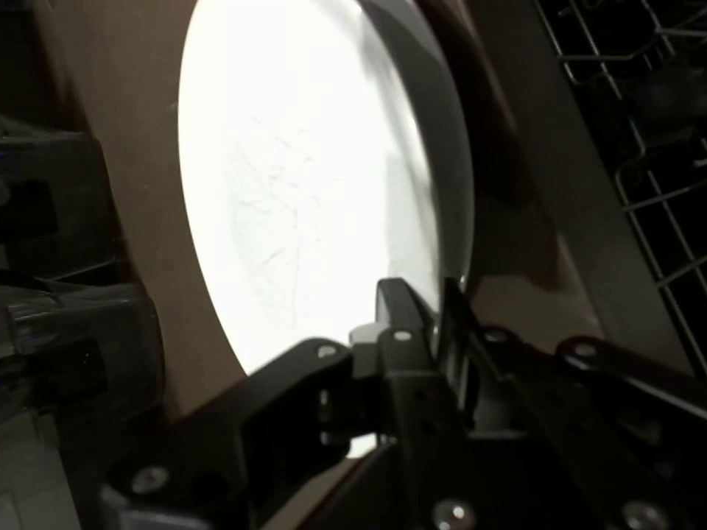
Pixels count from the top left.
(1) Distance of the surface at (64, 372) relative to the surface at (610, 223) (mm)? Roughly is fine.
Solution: Around 504 mm.
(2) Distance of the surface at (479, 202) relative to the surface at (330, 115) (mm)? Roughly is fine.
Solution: Around 61 mm.
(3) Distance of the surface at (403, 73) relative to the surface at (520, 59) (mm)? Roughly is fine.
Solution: Around 58 mm.
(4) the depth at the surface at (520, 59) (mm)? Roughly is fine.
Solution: Around 190 mm.
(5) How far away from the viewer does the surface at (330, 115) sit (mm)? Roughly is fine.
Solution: Around 191 mm.
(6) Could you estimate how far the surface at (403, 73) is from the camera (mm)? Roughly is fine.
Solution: Around 155 mm.
